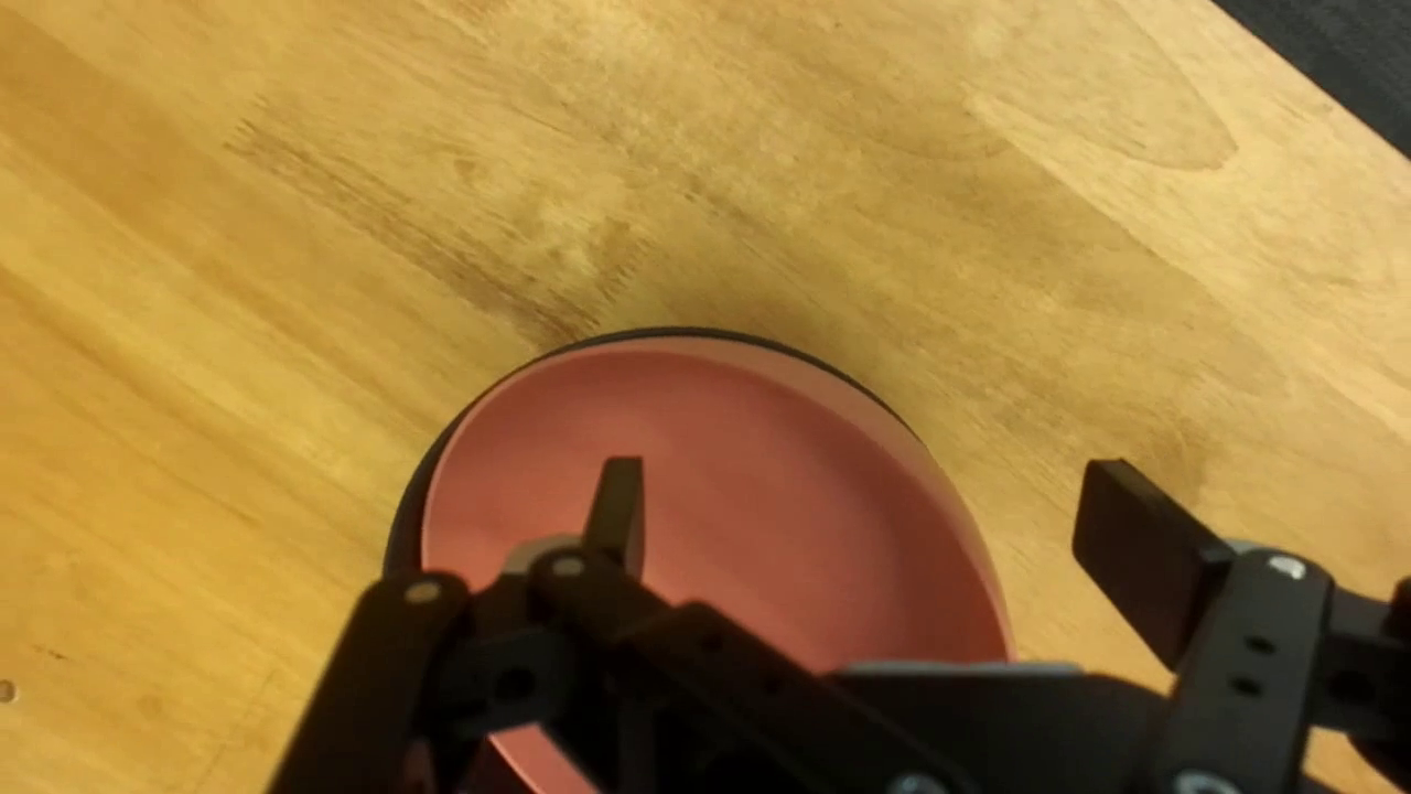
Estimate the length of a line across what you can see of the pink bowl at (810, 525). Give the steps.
Real span ≈ 15.0 cm
Edges: (456, 428), (985, 555)
Apparent span = √((985 − 456)² + (555 − 428)²) = 544 px
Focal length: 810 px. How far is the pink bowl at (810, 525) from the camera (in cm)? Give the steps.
Distance = focal length × real span / apparent span = 810 × 15.0 / 544 = 22.3 cm
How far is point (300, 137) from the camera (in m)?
0.273
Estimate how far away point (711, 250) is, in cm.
28.0
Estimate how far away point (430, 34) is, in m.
0.268
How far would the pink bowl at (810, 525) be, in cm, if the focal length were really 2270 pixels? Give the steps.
Distance = focal length × real span / apparent span = 2270 × 15.0 / 544 = 62.6 cm
